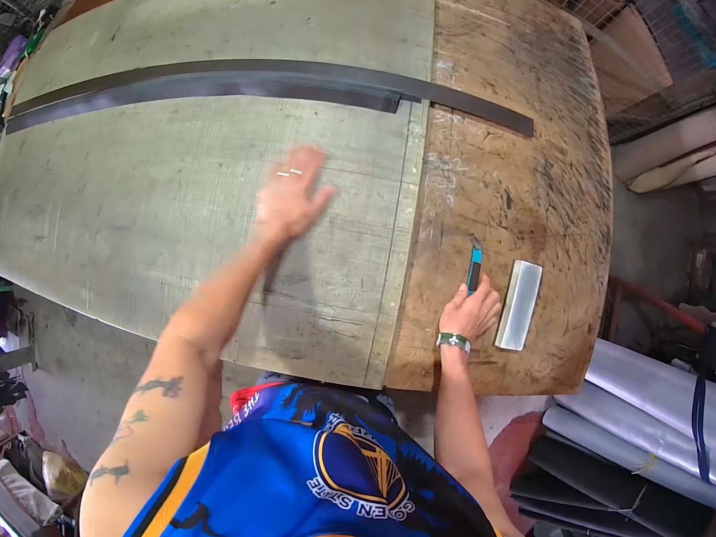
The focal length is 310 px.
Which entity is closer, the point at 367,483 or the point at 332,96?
the point at 367,483

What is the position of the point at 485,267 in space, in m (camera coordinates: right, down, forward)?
(0.259, -0.003, 0.580)

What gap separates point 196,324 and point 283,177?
299mm

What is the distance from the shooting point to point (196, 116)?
1.685ft

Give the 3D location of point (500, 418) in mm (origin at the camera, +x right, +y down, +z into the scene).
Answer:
(849, 866, 1490)

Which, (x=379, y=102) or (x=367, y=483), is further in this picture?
(x=379, y=102)

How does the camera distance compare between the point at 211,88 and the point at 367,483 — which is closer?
the point at 367,483

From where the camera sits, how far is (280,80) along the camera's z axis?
1.677ft

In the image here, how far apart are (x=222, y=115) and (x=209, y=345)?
18.00 inches

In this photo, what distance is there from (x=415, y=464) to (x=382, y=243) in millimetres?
368

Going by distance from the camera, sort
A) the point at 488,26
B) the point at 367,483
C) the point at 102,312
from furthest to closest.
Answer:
the point at 488,26
the point at 102,312
the point at 367,483

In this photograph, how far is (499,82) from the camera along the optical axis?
1.882ft

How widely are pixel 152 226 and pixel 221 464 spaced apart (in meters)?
0.507

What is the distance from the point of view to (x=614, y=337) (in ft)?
4.630

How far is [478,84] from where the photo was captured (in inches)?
22.21

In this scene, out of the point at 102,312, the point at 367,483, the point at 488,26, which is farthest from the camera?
the point at 488,26

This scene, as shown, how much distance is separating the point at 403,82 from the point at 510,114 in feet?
0.861

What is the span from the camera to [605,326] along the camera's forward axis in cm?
150.9

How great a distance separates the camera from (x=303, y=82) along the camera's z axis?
20.22 inches

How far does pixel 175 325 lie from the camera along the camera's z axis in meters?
0.311

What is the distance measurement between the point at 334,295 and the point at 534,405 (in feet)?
5.554

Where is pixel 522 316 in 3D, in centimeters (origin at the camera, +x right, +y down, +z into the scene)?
(33.7, 9.5, 55.3)

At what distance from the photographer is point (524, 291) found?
55.1 centimetres
